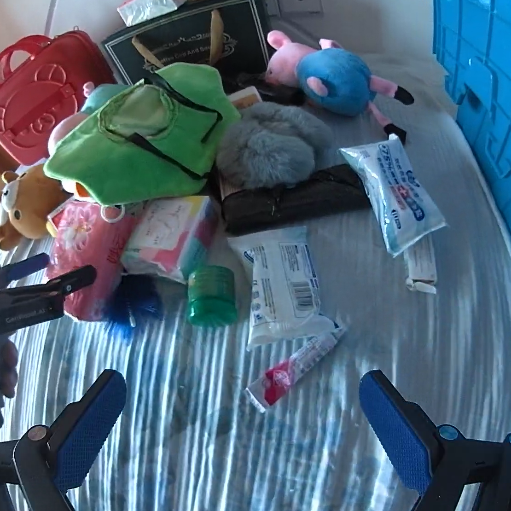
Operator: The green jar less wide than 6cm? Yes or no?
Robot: Yes
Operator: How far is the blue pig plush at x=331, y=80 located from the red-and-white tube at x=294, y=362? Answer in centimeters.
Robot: Approx. 27.3cm
